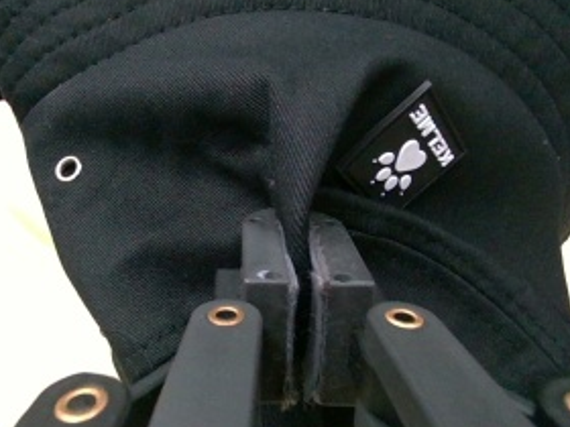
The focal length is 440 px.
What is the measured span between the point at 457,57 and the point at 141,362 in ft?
0.33

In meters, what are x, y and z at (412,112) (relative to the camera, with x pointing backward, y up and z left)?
(-0.103, 0.023, -0.028)

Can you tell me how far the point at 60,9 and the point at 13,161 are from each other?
0.39 m

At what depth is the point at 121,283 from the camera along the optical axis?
0.314ft

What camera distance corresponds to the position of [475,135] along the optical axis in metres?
0.11

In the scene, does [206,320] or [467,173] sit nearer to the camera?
[206,320]

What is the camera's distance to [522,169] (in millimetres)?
124

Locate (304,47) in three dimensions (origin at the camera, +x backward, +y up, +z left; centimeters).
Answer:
(-9.7, 3.6, -0.4)

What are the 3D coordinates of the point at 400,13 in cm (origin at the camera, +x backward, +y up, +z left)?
(-10.6, 4.7, -2.7)

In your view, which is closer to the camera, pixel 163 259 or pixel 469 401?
pixel 469 401

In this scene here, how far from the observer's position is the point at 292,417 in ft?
0.30

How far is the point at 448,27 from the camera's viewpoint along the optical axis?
0.11 metres

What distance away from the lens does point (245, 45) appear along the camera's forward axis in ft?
0.31

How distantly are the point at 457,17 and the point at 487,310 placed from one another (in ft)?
0.23

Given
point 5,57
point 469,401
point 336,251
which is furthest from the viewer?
point 5,57

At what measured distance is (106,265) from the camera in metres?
0.10

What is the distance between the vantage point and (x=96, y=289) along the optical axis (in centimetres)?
9.7

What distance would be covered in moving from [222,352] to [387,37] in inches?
3.13

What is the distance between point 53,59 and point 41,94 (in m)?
0.01

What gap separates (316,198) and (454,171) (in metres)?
0.04

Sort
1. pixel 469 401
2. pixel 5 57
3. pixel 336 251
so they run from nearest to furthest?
pixel 469 401 < pixel 336 251 < pixel 5 57

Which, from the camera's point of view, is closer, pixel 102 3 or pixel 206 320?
pixel 206 320

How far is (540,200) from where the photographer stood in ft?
0.43
